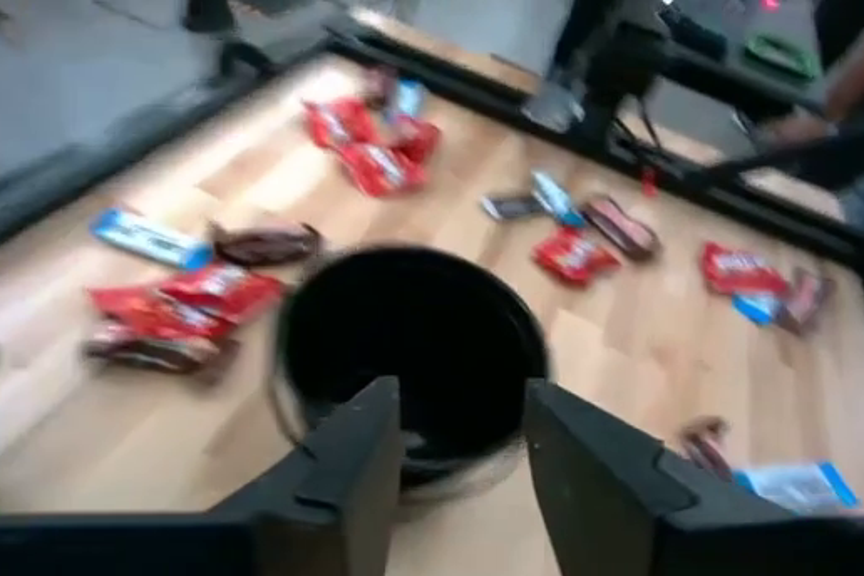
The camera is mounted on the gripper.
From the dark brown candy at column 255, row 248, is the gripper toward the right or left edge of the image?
Right.

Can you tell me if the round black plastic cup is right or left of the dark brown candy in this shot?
Right.

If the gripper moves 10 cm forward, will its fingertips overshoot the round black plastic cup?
No.

